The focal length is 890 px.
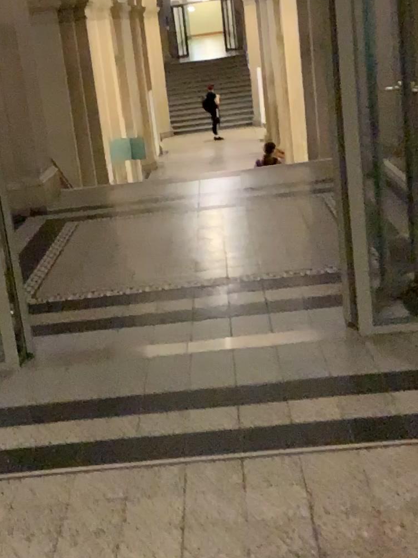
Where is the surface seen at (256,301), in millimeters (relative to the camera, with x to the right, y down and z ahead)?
(253, 119, 4893)

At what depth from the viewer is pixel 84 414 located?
3756 millimetres

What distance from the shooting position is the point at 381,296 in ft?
14.5

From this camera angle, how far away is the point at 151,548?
9.01 ft

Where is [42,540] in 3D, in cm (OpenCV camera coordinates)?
(-53, 83, 284)

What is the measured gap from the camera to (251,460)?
3.22 meters

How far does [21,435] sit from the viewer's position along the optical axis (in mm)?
3618

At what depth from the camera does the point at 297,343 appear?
4258 millimetres

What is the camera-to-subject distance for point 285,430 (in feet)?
11.2

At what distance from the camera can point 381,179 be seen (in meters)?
4.45

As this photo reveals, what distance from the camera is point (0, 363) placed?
440cm
